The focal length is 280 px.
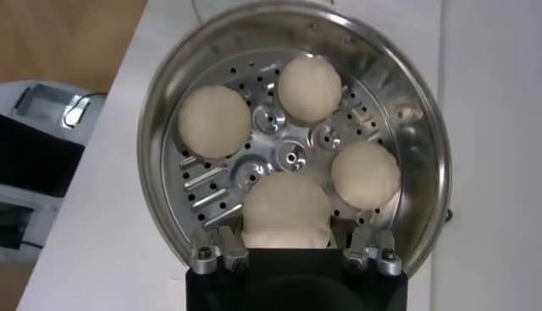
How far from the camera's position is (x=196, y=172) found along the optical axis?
0.961 ft

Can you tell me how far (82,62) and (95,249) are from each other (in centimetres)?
114.4

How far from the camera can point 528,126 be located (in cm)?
56.2

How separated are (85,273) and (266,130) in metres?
0.320

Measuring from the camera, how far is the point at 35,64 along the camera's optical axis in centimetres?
117.4

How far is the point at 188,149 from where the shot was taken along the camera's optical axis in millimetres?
297

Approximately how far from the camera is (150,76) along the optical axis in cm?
47.1

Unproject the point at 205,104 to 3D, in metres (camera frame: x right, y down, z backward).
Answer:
(-0.067, -0.051, -0.271)

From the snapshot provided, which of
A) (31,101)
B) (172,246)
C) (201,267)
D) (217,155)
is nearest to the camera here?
(201,267)

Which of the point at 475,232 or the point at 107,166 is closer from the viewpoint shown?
the point at 107,166

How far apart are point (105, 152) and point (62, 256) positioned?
15.4 cm

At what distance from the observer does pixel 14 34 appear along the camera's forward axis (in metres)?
1.197

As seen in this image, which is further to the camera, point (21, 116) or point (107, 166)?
point (21, 116)

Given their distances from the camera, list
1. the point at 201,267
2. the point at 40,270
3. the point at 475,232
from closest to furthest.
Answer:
1. the point at 201,267
2. the point at 40,270
3. the point at 475,232

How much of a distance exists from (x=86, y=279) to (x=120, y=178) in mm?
143

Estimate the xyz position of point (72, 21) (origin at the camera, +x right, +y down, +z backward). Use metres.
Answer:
(-0.914, -0.613, -1.244)

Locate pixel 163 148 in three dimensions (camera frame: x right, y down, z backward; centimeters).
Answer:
(-11.2, -0.8, -27.8)

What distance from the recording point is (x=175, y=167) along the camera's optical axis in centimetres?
28.8

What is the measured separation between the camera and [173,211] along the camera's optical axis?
0.892ft

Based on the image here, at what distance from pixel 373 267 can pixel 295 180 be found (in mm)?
141

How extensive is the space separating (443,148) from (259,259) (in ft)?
0.720

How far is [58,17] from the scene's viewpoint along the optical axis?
4.065 feet

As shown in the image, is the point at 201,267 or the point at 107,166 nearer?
the point at 201,267
